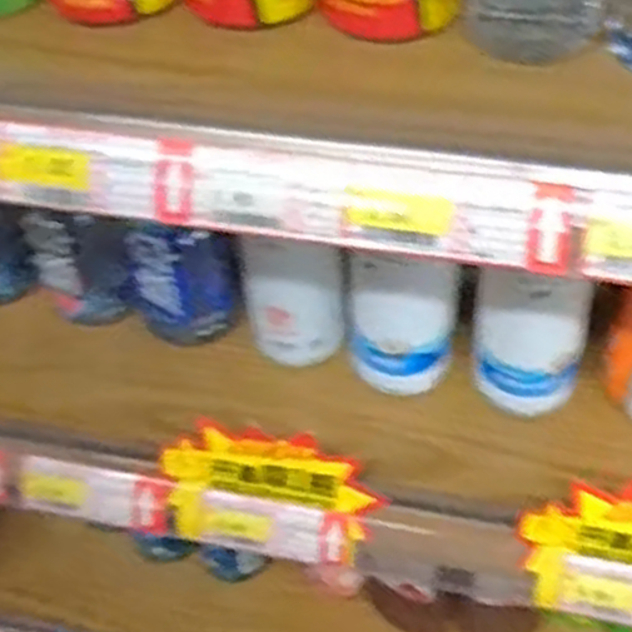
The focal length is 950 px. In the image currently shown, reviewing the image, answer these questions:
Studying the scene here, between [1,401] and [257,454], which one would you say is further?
[1,401]

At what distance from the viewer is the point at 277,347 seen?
25.94 inches

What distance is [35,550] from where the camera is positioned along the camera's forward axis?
887 millimetres

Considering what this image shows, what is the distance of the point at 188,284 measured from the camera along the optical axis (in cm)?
65.4

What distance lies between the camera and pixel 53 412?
714 mm

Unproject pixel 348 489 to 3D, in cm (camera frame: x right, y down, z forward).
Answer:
(2.1, 10.4, 60.3)

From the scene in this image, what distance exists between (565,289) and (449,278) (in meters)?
0.08

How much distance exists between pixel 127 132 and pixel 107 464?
0.28 m

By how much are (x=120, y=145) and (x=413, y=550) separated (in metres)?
0.43

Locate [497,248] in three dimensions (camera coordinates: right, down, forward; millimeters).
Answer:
(75, -28, 389)

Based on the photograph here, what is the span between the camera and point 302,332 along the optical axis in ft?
2.11

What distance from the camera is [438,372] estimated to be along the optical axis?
0.65 meters

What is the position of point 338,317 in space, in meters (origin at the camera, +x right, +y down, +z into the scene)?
(0.016, 0.000, 0.642)

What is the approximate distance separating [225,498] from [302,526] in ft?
0.16

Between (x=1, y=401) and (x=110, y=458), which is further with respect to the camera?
(x=1, y=401)

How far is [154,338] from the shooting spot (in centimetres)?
70.3

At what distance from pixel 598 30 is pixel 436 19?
0.08m

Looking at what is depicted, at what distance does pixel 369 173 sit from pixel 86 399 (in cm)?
38.5

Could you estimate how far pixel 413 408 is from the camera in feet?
2.15

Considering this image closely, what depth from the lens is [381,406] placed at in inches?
25.96
